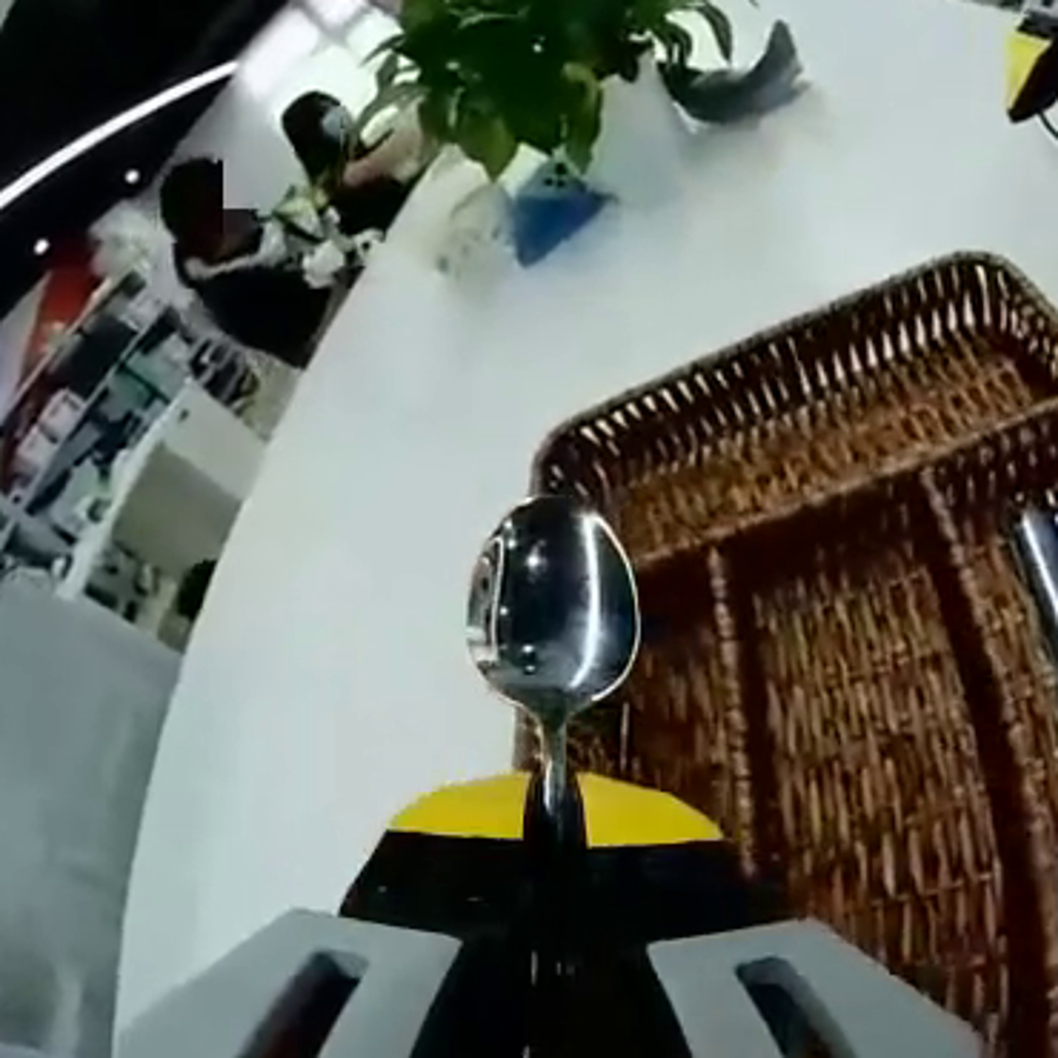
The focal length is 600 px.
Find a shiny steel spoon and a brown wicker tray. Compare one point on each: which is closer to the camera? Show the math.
Shiny steel spoon: pixel (553, 604), depth: about 13.5 cm
Brown wicker tray: pixel (844, 684), depth: about 19.1 cm
Compare the depths: 13.5 < 19.1
Closer: shiny steel spoon
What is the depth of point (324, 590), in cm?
47.0
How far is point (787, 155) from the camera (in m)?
0.448
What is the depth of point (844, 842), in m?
0.157
